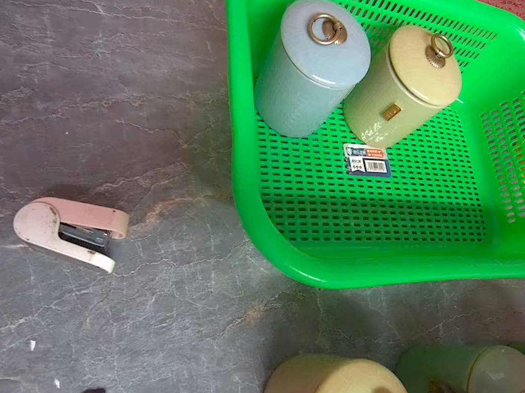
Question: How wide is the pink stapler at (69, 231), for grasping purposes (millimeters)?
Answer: 37 mm

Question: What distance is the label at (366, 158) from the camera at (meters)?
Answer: 0.365 m

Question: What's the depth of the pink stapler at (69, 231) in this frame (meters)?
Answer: 0.234 m

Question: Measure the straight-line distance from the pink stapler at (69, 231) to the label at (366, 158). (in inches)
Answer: 11.2 in

